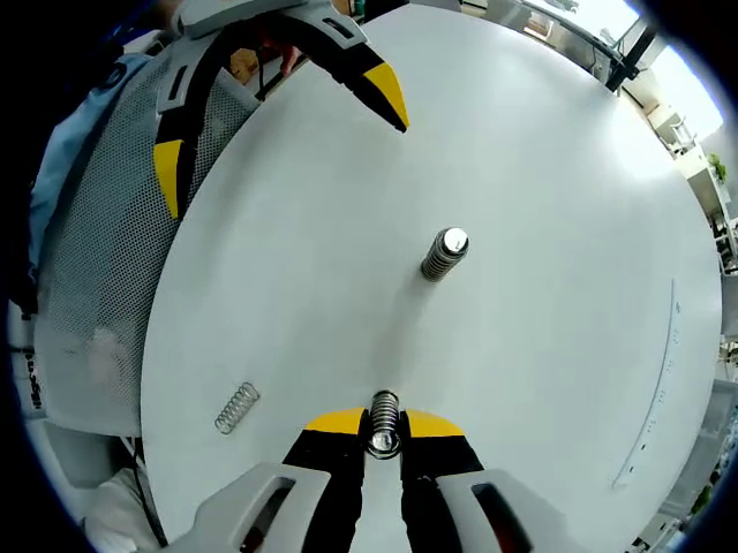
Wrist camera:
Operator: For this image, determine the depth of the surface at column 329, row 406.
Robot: 5.8 in
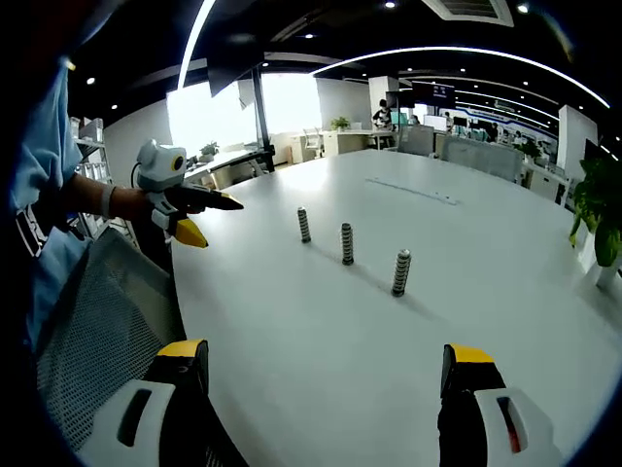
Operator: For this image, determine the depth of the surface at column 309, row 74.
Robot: 144.7 in
